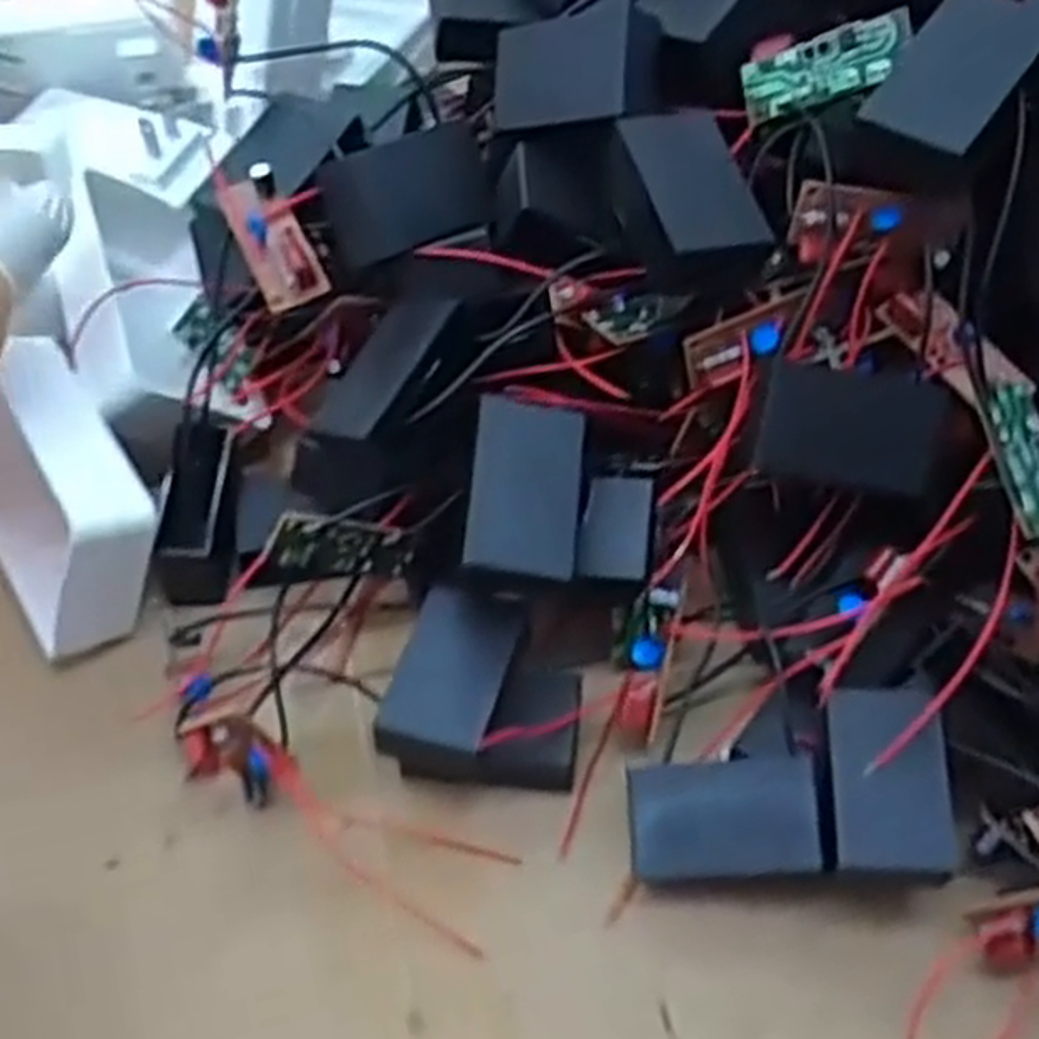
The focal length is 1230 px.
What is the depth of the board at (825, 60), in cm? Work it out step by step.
Edge pixels: (741, 88), (911, 32)
Physical size ≈ 4.7 cm
Apparent size = sqrt((911 - 741)^2 + (88 - 32)^2) = 179 px
Distance = focal length * physical size / apparent size = 1230 * 4.7 / 179 = 32.3 cm
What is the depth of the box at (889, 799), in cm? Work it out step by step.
Edge pixels: (887, 689), (899, 877)
Physical size ≈ 4.7 cm
Apparent size = sqrt((899 - 887)^2 + (877 - 689)^2) = 188 px
Distance = focal length * physical size / apparent size = 1230 * 4.7 / 188 = 30.8 cm
